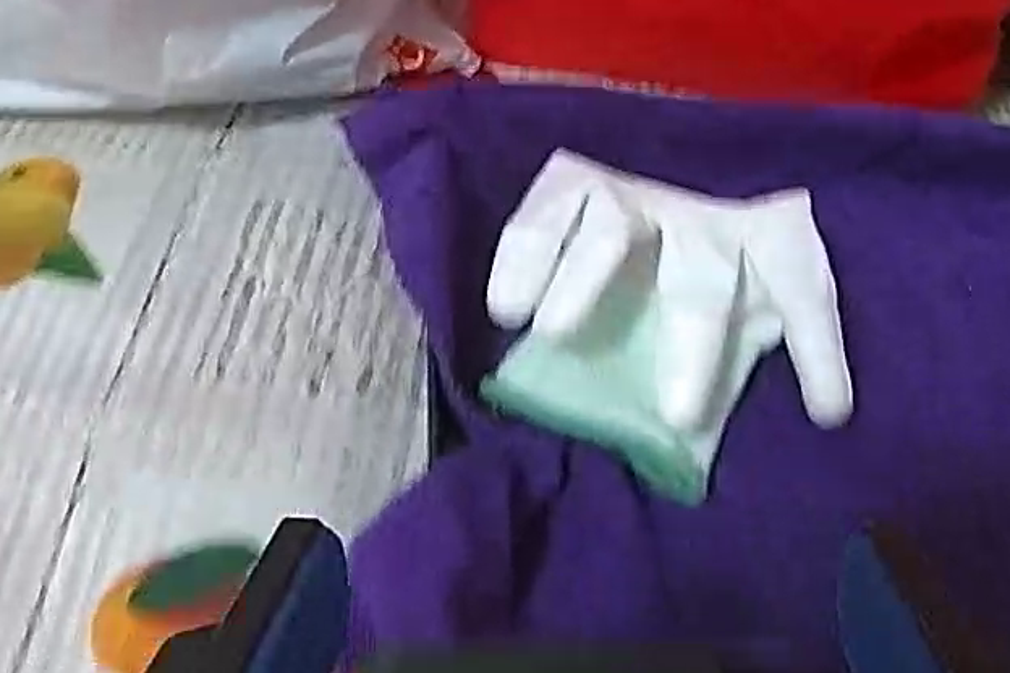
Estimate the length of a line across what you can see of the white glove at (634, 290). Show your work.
Actual size ~ 10.8 cm
Endpoints: (490, 267), (838, 324)
Size in the image = sqrt((838 - 490)**2 + (324 - 267)**2) = 353 px
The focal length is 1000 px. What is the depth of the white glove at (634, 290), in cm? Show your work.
Distance from the camera = focal length * actual size / size in the image = 1000 * 10.8 / 353 = 30.6 cm
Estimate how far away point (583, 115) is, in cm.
34.2
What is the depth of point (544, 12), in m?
0.394
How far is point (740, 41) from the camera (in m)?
0.392
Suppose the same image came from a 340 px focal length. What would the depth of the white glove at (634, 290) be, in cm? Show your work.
Distance from the camera = focal length * actual size / size in the image = 340 * 10.8 / 353 = 10.4 cm
